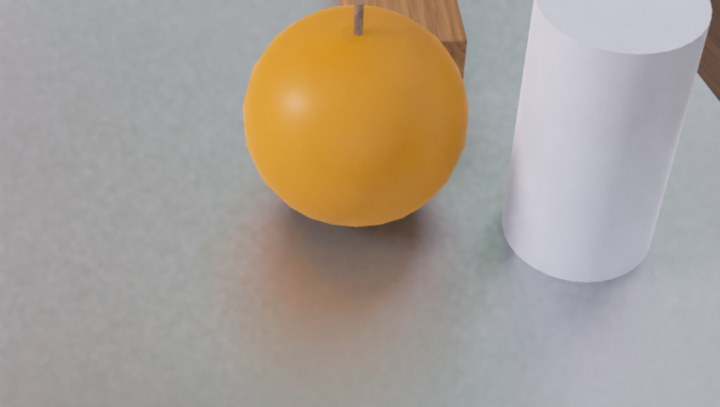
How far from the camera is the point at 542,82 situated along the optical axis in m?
0.32

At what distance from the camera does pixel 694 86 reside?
0.42 m

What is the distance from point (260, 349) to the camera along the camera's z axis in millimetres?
338

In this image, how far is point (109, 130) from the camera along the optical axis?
39.9 centimetres

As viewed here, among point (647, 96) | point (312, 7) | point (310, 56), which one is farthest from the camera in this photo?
point (312, 7)

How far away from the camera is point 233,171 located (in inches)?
15.24

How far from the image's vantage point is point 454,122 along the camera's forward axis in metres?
0.34

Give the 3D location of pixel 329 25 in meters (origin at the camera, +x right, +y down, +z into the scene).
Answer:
(-0.008, -0.048, 0.345)

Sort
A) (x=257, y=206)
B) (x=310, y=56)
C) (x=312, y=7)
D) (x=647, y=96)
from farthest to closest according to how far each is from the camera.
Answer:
(x=312, y=7) > (x=257, y=206) > (x=310, y=56) > (x=647, y=96)

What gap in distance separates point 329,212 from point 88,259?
71mm

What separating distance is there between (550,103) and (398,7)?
0.10 metres

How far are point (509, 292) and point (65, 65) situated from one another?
0.559 ft

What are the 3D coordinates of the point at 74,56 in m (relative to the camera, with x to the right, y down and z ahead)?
(-0.096, -0.049, 0.425)

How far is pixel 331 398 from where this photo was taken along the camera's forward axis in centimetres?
32.7

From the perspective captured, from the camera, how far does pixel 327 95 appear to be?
13.05 inches

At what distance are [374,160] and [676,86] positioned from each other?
0.259ft

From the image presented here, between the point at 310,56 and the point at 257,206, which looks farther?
the point at 257,206

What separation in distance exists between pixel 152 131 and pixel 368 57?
0.310 ft

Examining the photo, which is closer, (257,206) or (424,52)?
(424,52)

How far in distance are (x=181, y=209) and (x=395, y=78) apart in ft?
0.27

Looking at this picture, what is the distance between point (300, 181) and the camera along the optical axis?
0.34 m

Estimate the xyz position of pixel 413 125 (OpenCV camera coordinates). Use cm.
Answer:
(1.4, -2.1, 33.4)

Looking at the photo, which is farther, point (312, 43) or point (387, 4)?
point (387, 4)
